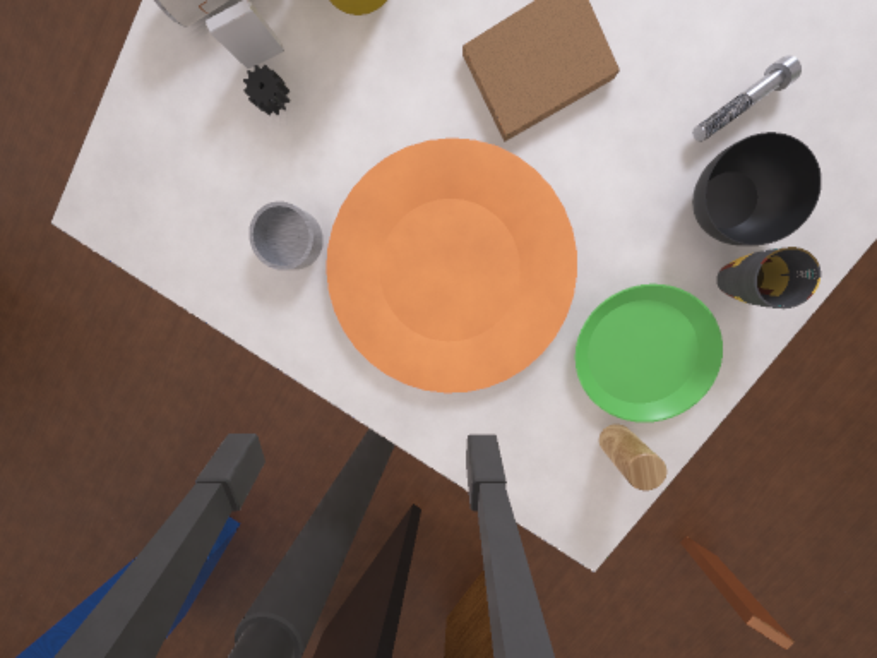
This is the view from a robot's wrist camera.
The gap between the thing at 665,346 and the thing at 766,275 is 2.1 centimetres.
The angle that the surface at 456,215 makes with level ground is 0 deg.
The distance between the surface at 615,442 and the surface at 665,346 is 11.3 centimetres.
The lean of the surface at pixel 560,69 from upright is 90 deg.
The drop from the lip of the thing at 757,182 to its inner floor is 4.0 centimetres.
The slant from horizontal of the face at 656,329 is 0 deg.
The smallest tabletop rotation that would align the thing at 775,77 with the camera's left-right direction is 37 deg.
